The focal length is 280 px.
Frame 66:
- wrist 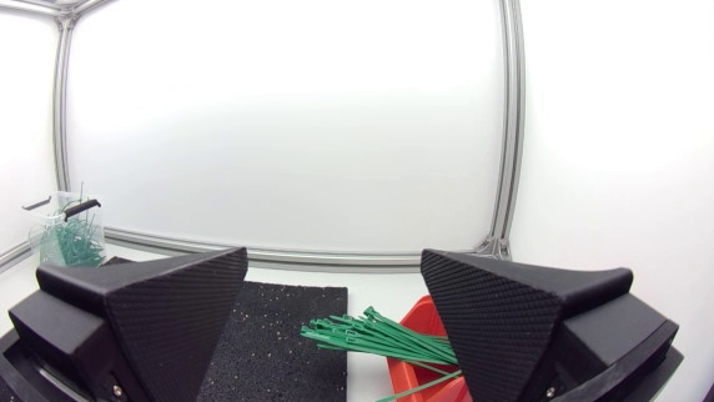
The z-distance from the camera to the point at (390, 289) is 57.2 cm.
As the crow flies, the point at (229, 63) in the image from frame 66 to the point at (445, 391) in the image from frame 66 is 69.0 cm.
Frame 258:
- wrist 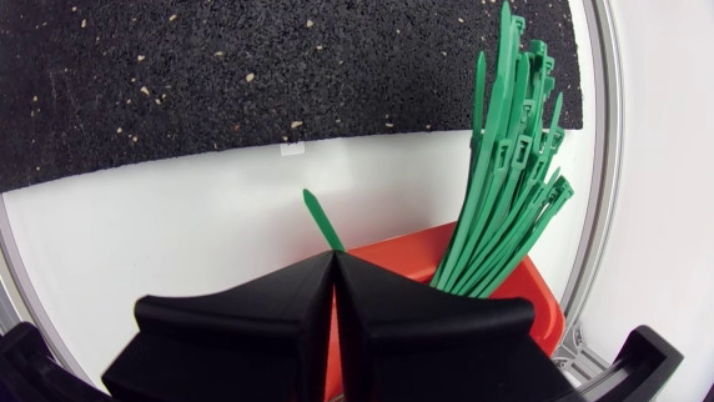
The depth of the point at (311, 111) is 15.2 cm.
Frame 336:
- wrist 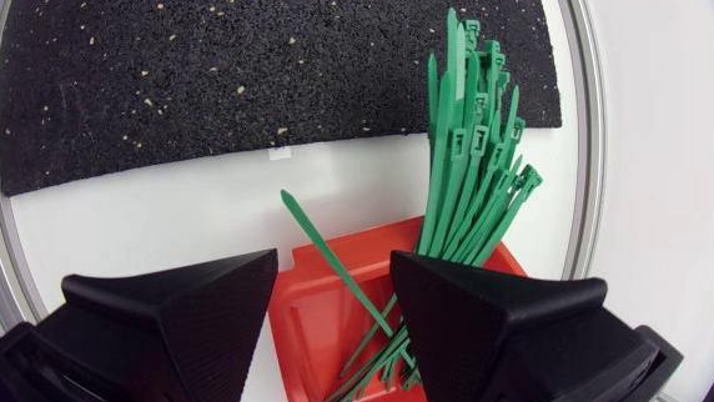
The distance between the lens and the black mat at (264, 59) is 15.6 cm.
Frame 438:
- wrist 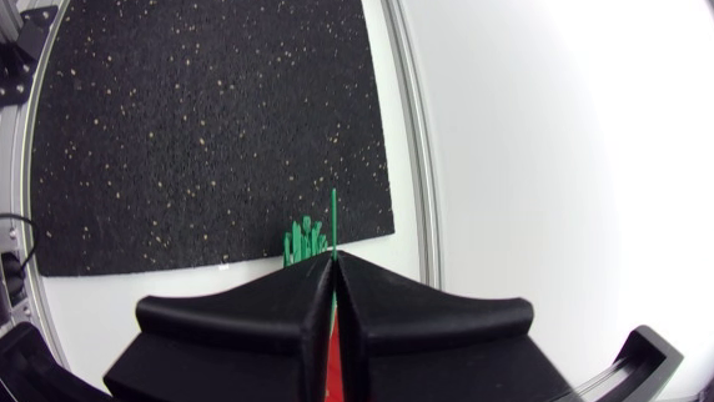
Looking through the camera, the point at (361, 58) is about 50.9 cm away.
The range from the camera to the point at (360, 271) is 8.1 cm.
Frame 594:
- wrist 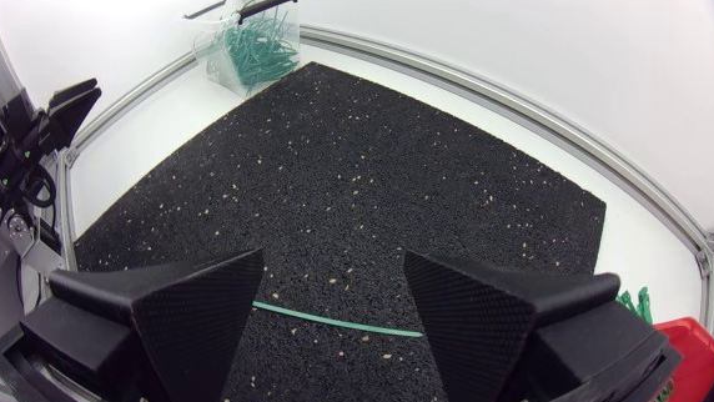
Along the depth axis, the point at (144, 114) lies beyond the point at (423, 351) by 29.0 cm.
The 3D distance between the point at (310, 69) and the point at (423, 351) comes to 51.8 cm.
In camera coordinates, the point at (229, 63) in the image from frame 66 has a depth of 53.4 cm.
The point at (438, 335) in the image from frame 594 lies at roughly 8.6 cm from the camera.
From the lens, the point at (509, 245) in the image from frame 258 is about 13.5 cm away.
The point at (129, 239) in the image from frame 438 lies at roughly 26.1 cm from the camera.
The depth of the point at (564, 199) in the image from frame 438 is 37.9 cm.
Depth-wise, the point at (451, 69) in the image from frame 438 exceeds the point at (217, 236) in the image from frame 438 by 19.3 cm.
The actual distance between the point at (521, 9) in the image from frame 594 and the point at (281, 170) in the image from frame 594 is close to 44.1 cm.
